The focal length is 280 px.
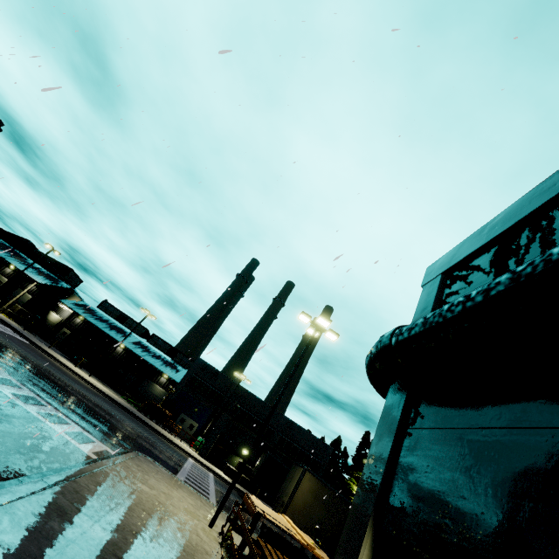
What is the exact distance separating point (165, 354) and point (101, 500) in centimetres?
4991

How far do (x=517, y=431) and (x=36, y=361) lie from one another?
95.0 ft

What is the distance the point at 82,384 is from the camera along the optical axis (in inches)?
1035

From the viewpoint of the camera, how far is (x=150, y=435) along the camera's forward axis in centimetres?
2469

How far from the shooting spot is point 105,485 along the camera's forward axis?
813cm

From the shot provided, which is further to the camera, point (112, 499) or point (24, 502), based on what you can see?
point (112, 499)

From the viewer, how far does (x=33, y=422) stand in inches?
391

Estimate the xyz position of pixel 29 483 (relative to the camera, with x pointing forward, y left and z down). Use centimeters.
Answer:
(575, 514, 419)

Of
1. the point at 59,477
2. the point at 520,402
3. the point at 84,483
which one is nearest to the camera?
the point at 520,402

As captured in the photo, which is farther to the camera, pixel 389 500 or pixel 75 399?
pixel 75 399

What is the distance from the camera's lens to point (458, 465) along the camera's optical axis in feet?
15.4

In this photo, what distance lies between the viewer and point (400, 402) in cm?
693

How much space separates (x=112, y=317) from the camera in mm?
54219

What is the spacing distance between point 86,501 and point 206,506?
8856 millimetres

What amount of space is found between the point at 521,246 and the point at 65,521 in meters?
11.2

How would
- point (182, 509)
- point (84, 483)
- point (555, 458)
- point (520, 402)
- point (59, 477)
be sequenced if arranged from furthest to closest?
point (182, 509), point (84, 483), point (59, 477), point (520, 402), point (555, 458)

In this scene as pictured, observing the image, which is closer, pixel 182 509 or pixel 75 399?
pixel 182 509

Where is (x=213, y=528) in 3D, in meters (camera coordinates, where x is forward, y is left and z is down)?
(10.88, 2.57, 9.71)

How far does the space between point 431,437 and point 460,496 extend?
1329mm

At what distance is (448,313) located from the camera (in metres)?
5.16

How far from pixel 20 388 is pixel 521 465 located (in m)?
17.6

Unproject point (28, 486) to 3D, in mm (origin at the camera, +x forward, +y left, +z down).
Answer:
(5645, 5071, 4172)

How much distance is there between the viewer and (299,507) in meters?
15.6
